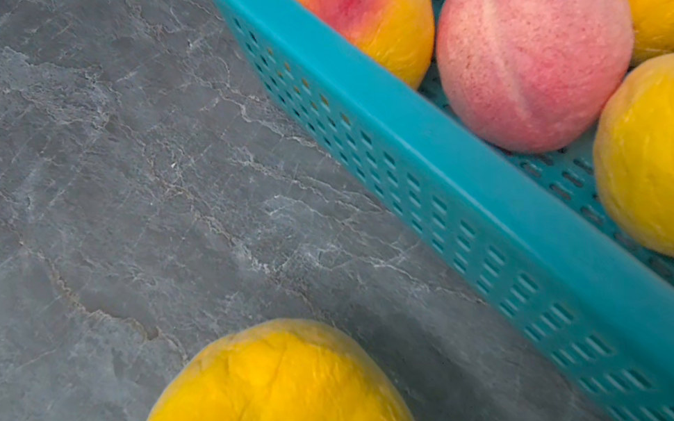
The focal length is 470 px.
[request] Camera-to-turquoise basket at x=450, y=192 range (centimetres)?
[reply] approx. 9.3 centimetres
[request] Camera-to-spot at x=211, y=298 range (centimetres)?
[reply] approx. 19.4 centimetres
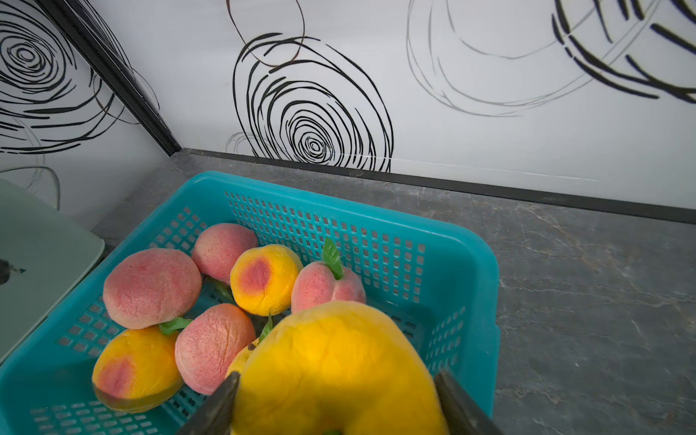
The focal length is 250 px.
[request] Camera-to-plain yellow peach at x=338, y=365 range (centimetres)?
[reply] approx. 7.7 centimetres
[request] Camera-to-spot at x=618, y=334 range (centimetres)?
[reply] approx. 22.6 centimetres
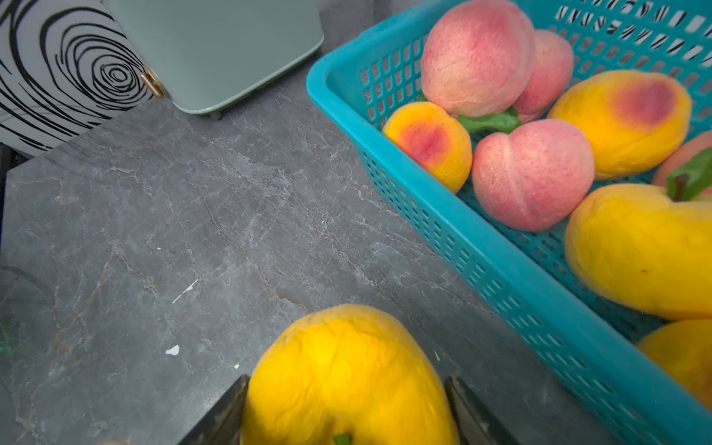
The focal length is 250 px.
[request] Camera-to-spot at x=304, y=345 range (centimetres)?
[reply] approx. 8.4 centimetres
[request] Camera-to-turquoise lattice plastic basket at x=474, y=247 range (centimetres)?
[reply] approx. 9.5 centimetres
